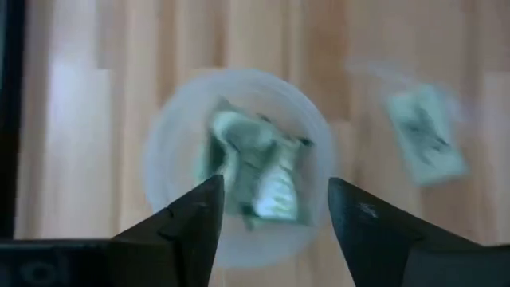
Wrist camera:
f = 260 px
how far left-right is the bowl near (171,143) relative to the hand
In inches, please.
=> Left 3.1 in
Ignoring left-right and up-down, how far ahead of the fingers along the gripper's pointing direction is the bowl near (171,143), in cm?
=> 9.5 cm
